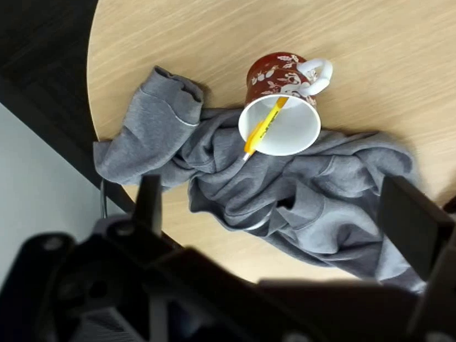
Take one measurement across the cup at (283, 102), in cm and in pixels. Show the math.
Actual span ≈ 12.4 cm
Edge pixels: (274, 155), (293, 54)
Span in pixels = √((293 - 274)² + (155 - 54)²) = 103 px
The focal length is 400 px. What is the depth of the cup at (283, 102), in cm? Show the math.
Depth = focal length · actual span / span in pixels = 400 · 12.4 / 103 = 48.2 cm
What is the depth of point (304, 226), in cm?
58.0
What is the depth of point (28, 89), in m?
1.663
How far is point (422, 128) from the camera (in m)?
0.544
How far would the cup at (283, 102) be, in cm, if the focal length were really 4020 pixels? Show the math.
Depth = focal length · actual span / span in pixels = 4020 · 12.4 / 103 = 484.0 cm
